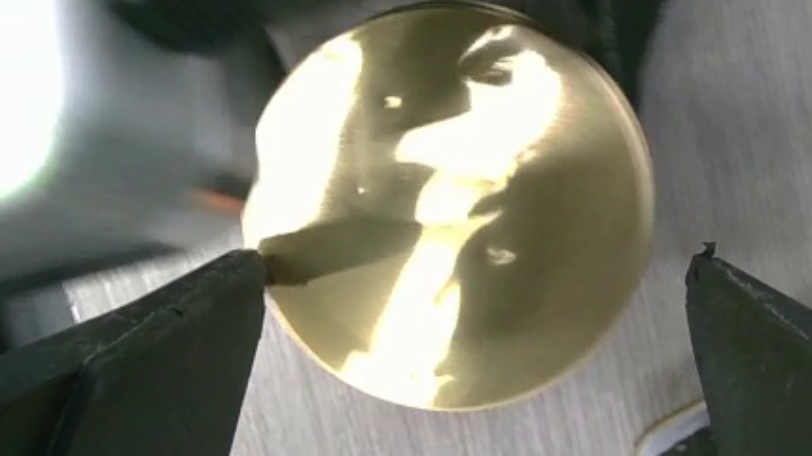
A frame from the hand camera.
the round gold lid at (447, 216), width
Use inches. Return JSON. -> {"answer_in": 3.2}
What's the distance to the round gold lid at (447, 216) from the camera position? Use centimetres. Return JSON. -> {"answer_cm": 14.8}
